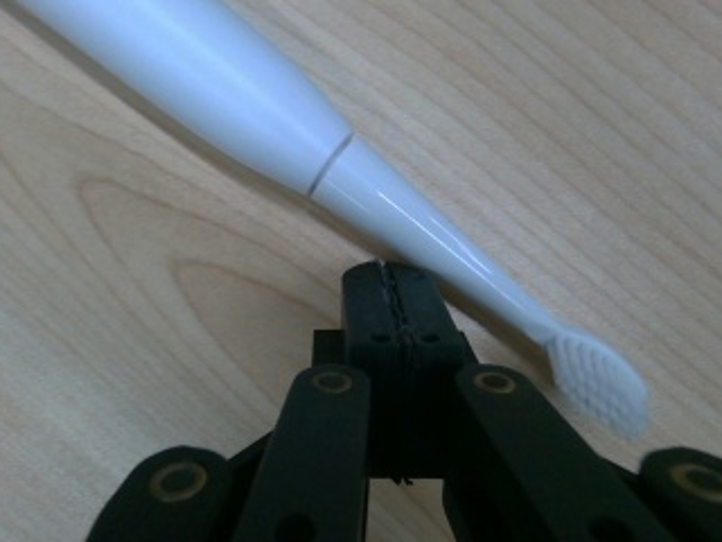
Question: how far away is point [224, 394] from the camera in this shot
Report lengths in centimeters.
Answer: I'd say 11.2cm.

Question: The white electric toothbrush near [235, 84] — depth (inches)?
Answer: Close to 4.0in.

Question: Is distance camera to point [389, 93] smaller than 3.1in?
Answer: no

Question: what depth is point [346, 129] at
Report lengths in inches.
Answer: About 4.3in.

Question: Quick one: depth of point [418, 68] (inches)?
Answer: Point [418, 68] sits about 4.5in away.

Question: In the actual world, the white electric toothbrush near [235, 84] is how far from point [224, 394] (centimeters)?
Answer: Straight line: 6.8cm.

